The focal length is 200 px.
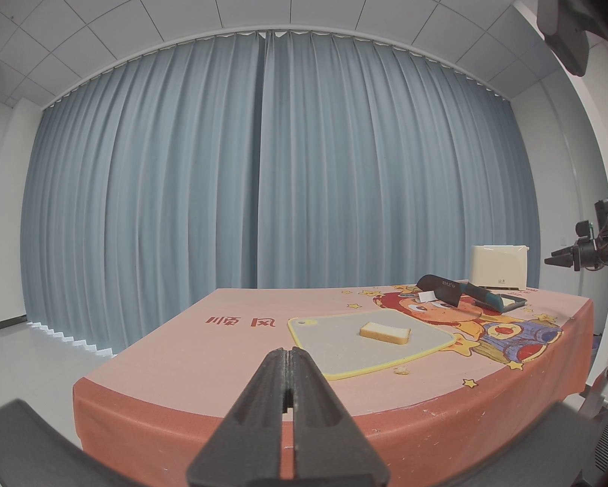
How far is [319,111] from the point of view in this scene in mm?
1243

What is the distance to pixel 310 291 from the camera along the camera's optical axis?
0.665 m

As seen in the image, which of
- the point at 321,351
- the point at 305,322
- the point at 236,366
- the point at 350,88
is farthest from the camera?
the point at 350,88

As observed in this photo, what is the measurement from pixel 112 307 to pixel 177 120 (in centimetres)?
150.1

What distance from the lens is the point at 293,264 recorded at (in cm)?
119.5

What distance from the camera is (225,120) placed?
1.163 m

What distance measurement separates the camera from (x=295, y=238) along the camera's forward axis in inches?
47.47

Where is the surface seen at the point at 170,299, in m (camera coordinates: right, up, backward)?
(-0.887, -0.376, -1.100)

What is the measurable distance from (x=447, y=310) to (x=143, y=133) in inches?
77.55

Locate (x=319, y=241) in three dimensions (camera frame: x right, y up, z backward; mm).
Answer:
(97, 14, -1226)

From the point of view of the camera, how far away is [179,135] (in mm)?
1132

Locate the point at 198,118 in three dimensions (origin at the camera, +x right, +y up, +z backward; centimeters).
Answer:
(-71.8, 89.6, -113.0)

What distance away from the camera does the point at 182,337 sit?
27.2cm

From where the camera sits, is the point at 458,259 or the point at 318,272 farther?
the point at 458,259

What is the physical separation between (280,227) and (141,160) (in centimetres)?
114.2

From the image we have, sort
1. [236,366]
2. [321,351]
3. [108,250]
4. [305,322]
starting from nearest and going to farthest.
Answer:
[236,366], [321,351], [305,322], [108,250]

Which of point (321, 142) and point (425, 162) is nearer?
point (321, 142)

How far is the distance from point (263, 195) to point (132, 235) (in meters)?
0.975

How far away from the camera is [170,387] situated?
0.153 metres

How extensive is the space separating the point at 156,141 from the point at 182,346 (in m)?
1.540

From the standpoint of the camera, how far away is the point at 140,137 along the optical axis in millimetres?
1080

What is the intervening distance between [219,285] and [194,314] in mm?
806
